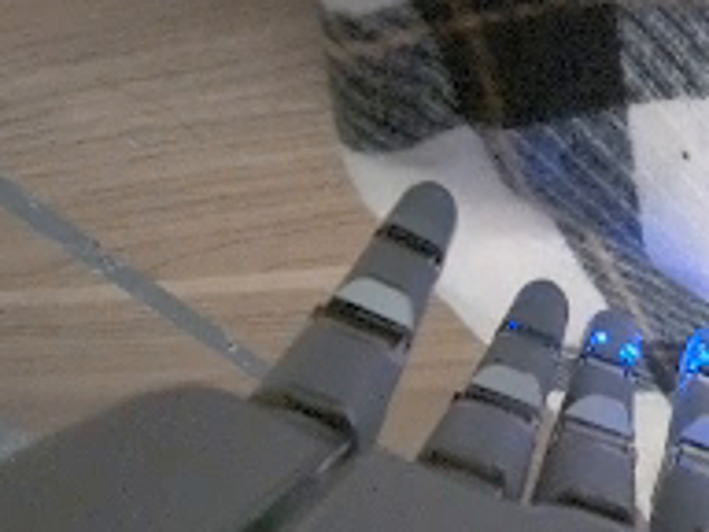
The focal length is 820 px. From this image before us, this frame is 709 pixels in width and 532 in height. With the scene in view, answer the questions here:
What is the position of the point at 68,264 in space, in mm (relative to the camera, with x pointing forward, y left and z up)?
(308, 81, -1)

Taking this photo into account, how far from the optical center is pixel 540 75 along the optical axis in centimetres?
15.7

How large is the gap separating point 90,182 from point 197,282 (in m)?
0.048

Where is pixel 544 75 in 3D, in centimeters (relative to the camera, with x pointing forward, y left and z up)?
(15.7, -3.6, 3.4)

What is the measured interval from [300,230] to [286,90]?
0.185ft

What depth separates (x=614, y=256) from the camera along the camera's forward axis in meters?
0.173

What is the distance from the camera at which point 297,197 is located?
245mm

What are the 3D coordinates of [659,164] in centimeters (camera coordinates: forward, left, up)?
(15.3, -5.8, 1.9)

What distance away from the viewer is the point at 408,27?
166 millimetres

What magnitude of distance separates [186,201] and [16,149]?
4.0cm

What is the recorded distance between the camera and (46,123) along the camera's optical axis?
24.7 centimetres

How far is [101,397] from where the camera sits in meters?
0.406

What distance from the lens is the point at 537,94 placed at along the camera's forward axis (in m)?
0.159

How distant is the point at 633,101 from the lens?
148 millimetres

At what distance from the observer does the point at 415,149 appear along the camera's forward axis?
0.182 metres
